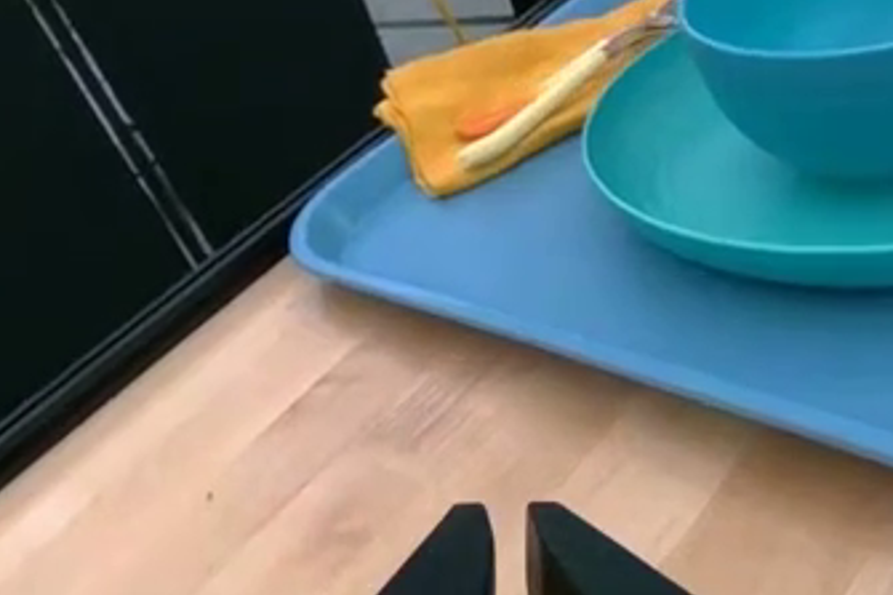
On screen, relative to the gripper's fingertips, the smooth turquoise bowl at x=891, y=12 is higher.
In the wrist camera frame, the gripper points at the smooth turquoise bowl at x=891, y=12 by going up.
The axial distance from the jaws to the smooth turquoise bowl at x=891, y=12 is 289 mm.
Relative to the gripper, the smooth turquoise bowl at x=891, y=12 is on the right.
